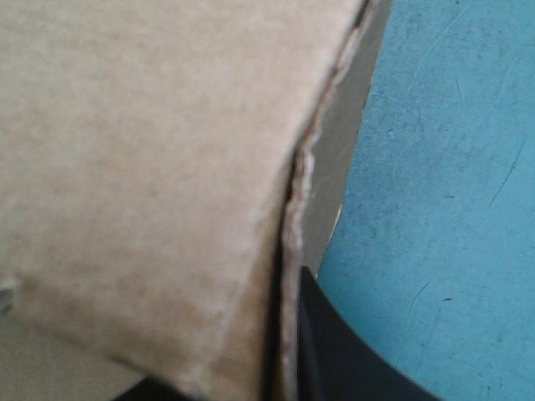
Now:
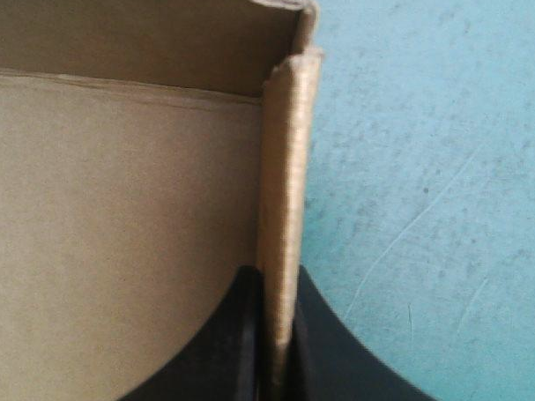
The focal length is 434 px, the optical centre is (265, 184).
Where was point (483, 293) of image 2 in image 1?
[518, 68]
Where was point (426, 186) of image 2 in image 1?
[457, 0]
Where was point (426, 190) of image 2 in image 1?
[457, 2]
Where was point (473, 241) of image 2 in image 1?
[502, 33]
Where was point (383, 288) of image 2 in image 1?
[439, 71]
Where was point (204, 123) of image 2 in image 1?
out of view
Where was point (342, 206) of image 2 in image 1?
[401, 20]
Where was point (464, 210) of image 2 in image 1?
[491, 13]
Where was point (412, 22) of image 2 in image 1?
out of view
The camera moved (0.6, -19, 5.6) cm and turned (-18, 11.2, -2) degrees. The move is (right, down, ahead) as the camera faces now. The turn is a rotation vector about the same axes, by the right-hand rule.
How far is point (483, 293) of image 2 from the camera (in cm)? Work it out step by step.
In image 1: (518, 68)
Lens distortion: small
Corrected for the turn = (518, 68) rotated by (18, -11.2, 2) degrees = (446, -69)
Parallax in y = -69 - 293 = -362 px
Pixels from centre = -69 - 184 = -253 px
Depth = (focal length · move down - pixels from centre · move ahead) / parallax = (434 · (-19) - (-253) · 5.6) / (-362) = (-8246 - (-1416.8)) / (-362) = -6829.2 / (-362) = 18.9 cm
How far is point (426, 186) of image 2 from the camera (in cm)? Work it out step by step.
In image 1: (457, 0)
Lens distortion: small
Corrected for the turn = (457, 0) rotated by (18, -11.2, 2) degrees = (399, -163)
Parallax in y = -163 - 186 = -349 px
Pixels from centre = -163 - 184 = -347 px
Depth = (focal length · move down - pixels from centre · move ahead) / parallax = (434 · (-19) - (-347) · 5.6) / (-349) = (-8246 - (-1943.2)) / (-349) = -6302.8 / (-349) = 18.1 cm
